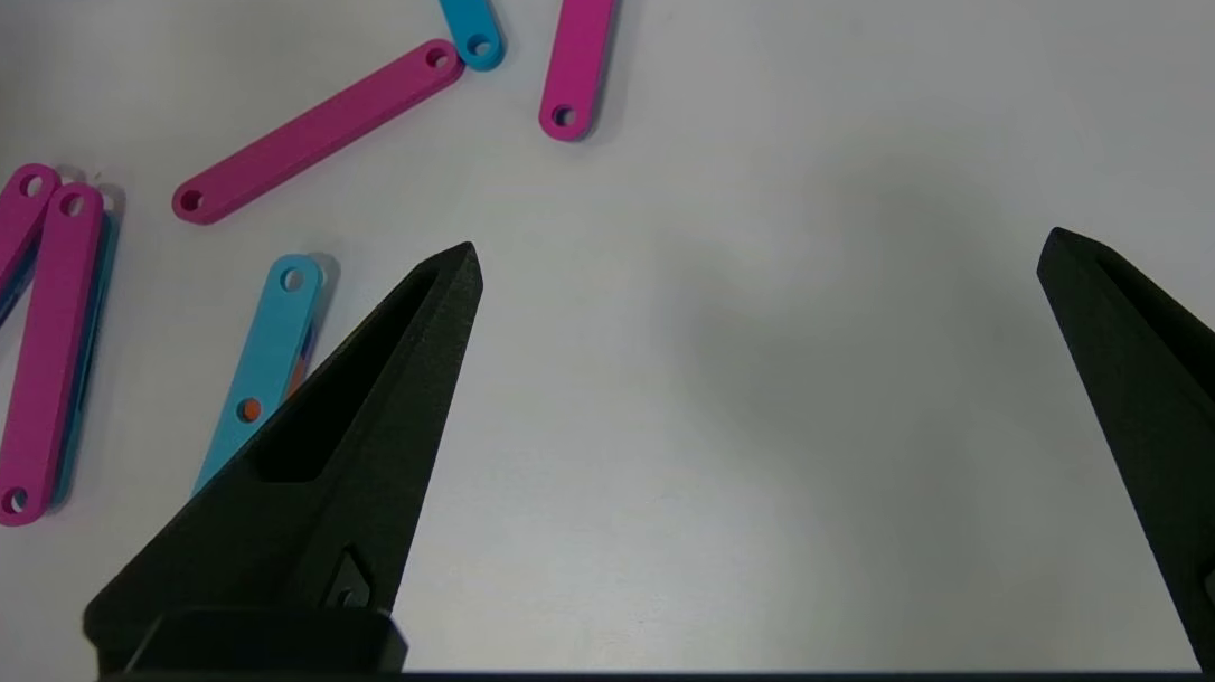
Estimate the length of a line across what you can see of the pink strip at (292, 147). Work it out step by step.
Actual size: about 12.6 cm
Edges: (177, 215), (455, 53)
Size in pixels = sqrt((455 - 177)^2 + (215 - 53)^2) = 322 px
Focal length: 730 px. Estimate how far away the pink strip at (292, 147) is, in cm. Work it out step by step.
Distance = focal length * actual size / size in pixels = 730 * 12.6 / 322 = 28.6 cm
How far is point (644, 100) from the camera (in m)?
0.295
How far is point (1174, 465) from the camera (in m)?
0.087
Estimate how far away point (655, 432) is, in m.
0.266
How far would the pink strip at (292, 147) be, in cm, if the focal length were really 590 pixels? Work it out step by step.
Distance = focal length * actual size / size in pixels = 590 * 12.6 / 322 = 23.1 cm
